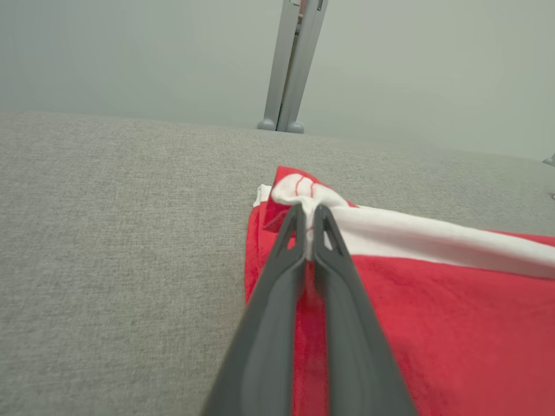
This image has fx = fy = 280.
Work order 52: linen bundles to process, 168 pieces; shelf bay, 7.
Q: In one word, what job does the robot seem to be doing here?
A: Folding
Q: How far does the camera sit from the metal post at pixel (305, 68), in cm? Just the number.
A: 56.6
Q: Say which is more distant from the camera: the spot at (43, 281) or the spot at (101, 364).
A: spot at (43, 281)
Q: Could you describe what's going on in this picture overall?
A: Two dark grey gripper fingers are closed around a bunched-up corner of red and white fabric. The cloth lies on a speckled grey surface, with a pale wall or panel and a metal post behind it.
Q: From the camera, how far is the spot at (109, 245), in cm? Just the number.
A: 16.9
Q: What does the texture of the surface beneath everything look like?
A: It is grey with a fine, speckled, fabric-like texture.
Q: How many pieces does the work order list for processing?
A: The work order lists 168 pieces.
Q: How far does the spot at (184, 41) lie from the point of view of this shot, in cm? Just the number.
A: 49.8
